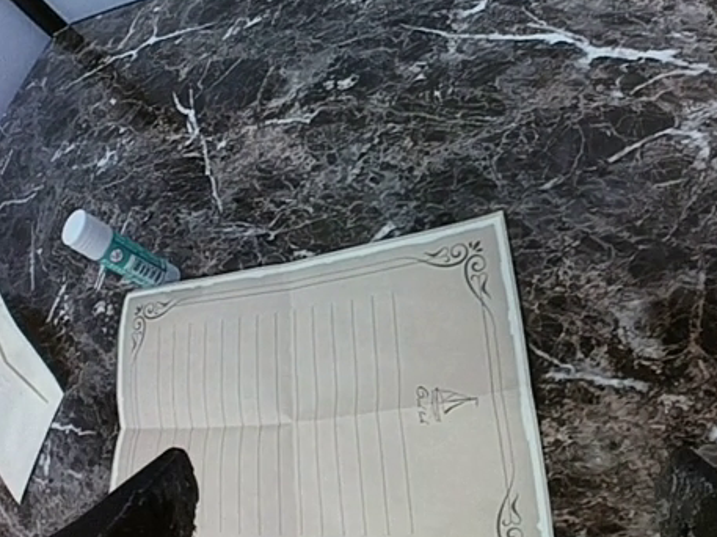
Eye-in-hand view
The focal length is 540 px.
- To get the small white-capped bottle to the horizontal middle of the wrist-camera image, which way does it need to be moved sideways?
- right
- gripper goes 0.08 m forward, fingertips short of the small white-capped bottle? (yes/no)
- yes
